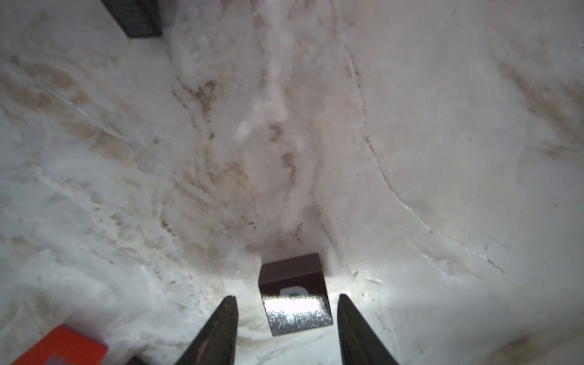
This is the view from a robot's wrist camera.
Query: Quick one: lateral offset from the jaws to the block at pixel (x=290, y=282)? (Unit: millimeters) A rough figure will do. Just the number. Use signs: + is right.
Result: 1
Query: My hand camera: how far up or down to the block at pixel (x=290, y=282) from my aim? (Unit: millimeters) A rough figure will do. Just the number. Positive means down.
Result: -15
